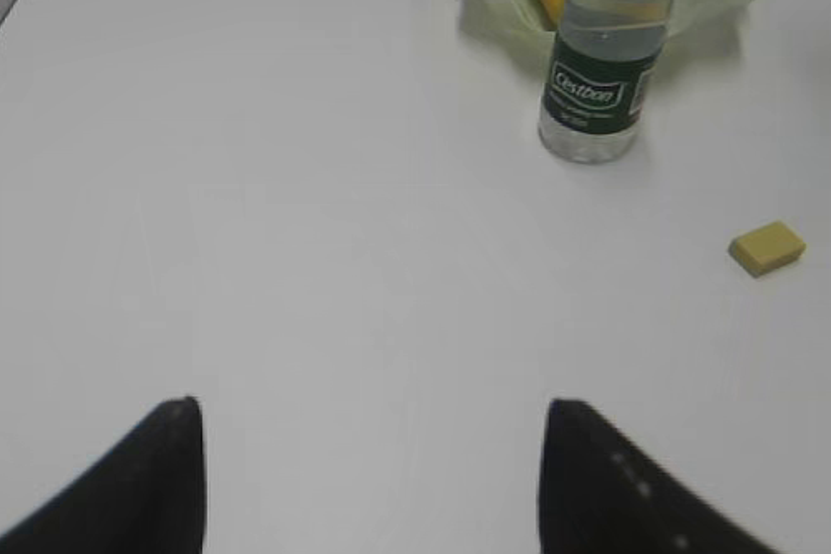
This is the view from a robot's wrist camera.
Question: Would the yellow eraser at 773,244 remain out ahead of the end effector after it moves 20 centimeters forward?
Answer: yes

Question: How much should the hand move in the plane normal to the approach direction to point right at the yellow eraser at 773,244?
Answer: It's 0.220 meters to the right and 0.087 meters down in the gripper's frame.

